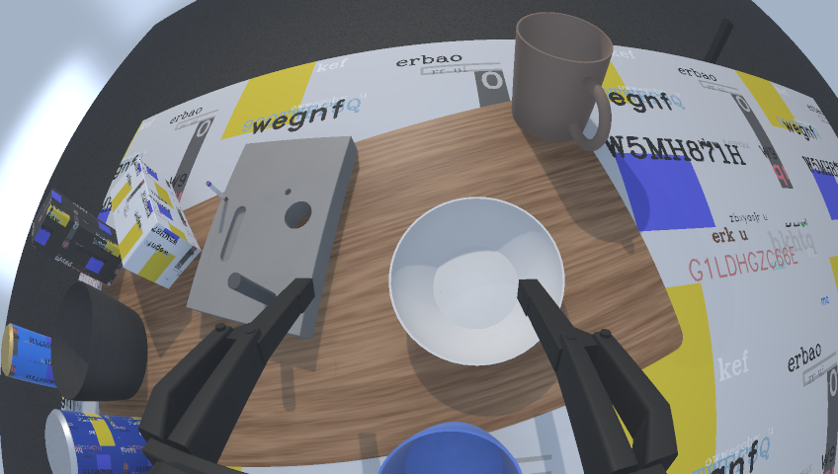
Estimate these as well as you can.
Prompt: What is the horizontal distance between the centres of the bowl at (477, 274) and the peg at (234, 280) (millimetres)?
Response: 153

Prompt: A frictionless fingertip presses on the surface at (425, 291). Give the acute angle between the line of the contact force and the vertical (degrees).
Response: 38

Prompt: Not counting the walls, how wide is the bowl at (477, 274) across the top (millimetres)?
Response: 113

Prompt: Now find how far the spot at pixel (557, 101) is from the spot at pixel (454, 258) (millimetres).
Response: 152

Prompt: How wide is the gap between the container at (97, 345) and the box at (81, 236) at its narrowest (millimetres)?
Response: 42

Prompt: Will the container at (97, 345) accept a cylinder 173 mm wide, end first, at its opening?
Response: no

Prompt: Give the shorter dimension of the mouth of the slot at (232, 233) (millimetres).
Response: 13

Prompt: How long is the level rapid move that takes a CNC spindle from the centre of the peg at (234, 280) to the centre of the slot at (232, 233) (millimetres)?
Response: 80

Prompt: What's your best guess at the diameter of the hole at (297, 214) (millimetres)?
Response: 26

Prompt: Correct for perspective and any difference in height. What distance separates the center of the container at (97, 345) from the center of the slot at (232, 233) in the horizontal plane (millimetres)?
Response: 218

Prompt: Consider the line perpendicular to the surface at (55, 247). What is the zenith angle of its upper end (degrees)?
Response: 90

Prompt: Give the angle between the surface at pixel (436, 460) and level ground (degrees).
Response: 0

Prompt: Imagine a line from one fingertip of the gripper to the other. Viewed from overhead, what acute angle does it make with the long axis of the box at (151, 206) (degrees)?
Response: 43

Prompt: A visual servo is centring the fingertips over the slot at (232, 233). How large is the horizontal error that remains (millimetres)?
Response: 184

